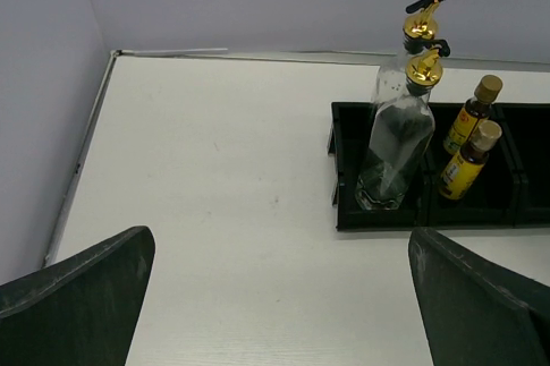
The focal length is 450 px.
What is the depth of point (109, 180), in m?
0.646
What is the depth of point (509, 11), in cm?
74.9
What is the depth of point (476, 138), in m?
0.533
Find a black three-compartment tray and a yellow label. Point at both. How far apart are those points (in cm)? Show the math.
Black three-compartment tray: at (523, 188), depth ≈ 58.0 cm
Yellow label: at (459, 171), depth ≈ 58.3 cm
Offset in the image plane ≈ 8.6 cm
Depth offset = 58.3 − 58.0 = 0.3 cm
Straight-line distance = √(offset in the image plane² + depth offset²) = √(8.6² + 0.3²) = 8.6 cm
